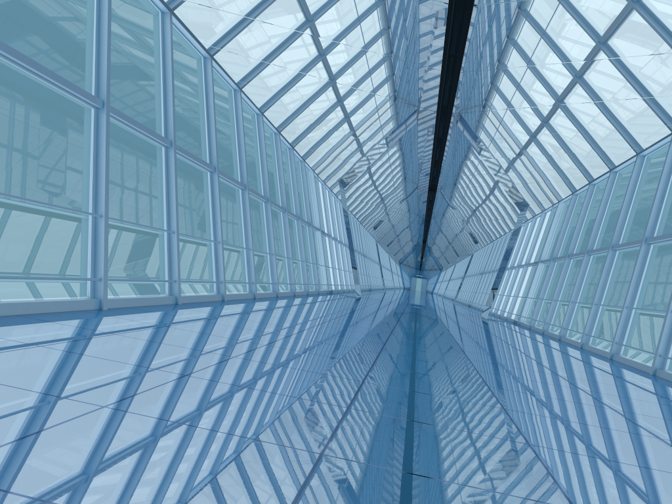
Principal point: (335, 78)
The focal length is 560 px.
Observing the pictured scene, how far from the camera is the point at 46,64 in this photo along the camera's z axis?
43.5 meters

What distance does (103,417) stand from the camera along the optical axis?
2370 millimetres

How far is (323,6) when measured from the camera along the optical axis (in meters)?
7.07

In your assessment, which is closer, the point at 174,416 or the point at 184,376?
the point at 174,416

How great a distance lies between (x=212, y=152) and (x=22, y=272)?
3324 cm

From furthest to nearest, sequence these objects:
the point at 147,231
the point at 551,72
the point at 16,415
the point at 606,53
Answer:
the point at 147,231
the point at 551,72
the point at 606,53
the point at 16,415

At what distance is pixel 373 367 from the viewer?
4.88 metres

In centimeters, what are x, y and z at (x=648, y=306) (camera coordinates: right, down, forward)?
(1376, 1005, 2450)

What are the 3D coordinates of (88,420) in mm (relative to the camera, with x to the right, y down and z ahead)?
(-1020, 1412, 2293)

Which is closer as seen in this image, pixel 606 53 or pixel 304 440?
pixel 304 440

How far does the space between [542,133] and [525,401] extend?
732cm

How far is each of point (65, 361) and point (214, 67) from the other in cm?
883

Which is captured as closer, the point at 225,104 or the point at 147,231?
the point at 147,231

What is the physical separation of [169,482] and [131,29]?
44278mm

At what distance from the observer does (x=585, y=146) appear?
12293mm

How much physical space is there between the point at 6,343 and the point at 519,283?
785 inches

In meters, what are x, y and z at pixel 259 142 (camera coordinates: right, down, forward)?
(-2.02, 1.69, 14.70)

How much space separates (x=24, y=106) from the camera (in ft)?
138

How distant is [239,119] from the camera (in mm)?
12890

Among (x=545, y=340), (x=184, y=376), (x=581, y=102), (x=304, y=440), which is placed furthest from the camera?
(x=545, y=340)

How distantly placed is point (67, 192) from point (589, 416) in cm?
3860

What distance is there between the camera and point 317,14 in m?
7.38

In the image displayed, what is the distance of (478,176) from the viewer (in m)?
15.2
